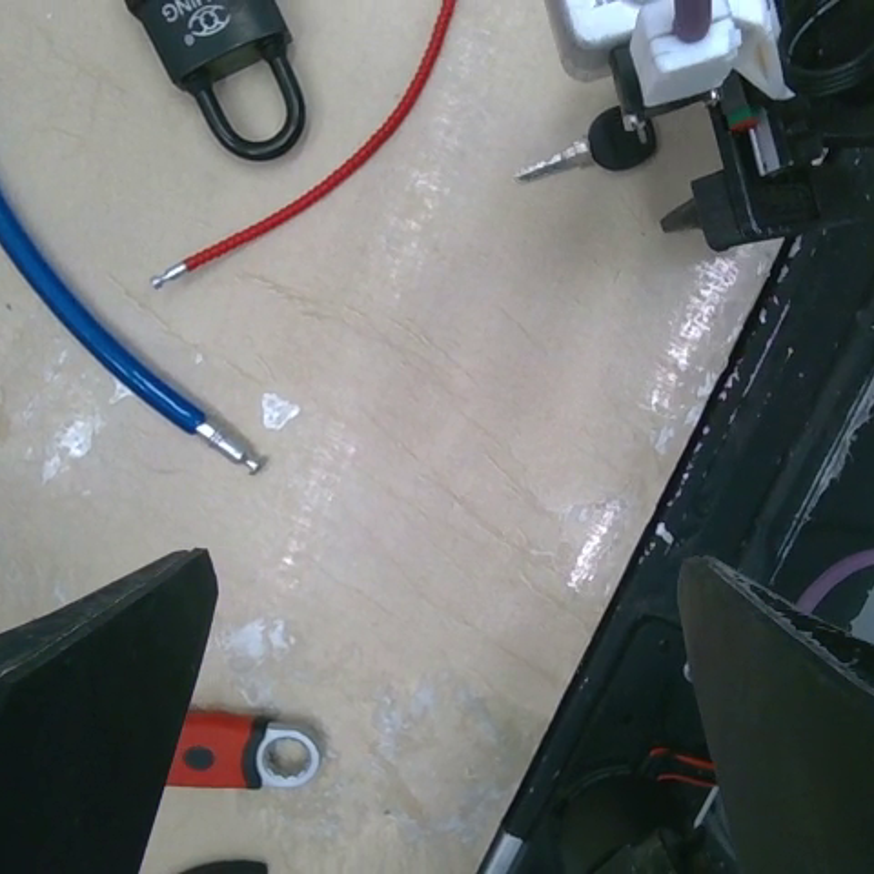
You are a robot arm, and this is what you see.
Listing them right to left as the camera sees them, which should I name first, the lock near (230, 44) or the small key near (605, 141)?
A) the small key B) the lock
A
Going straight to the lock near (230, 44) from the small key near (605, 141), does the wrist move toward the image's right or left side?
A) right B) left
B
